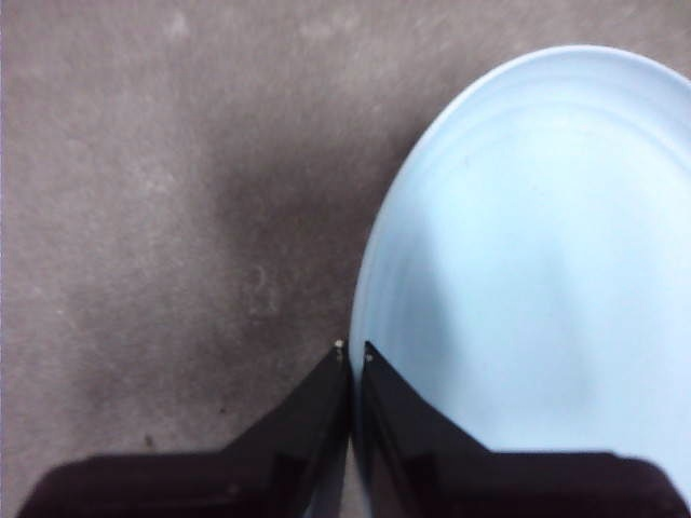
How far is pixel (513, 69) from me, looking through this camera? about 16.3 centimetres
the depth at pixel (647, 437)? about 18.7 centimetres
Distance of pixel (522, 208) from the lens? about 17.5 centimetres
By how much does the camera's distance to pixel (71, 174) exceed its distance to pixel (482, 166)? about 7.2 centimetres
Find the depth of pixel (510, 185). about 17.3 centimetres
